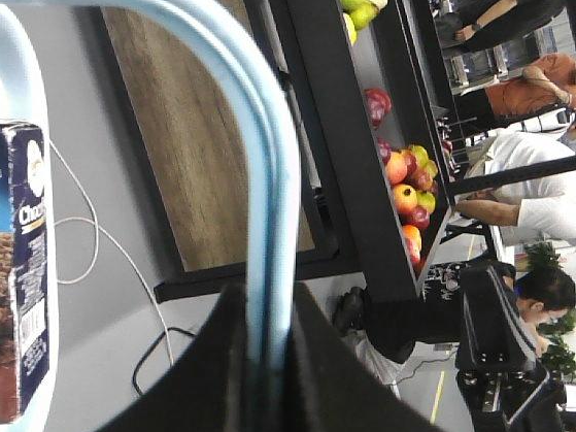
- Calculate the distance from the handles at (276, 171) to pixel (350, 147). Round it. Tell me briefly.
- Roughly 1.0 m in a straight line.
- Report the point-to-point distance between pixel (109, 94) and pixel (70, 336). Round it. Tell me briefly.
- I get 0.7 m.
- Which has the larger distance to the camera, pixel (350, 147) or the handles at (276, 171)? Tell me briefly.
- Pixel (350, 147) is deeper.
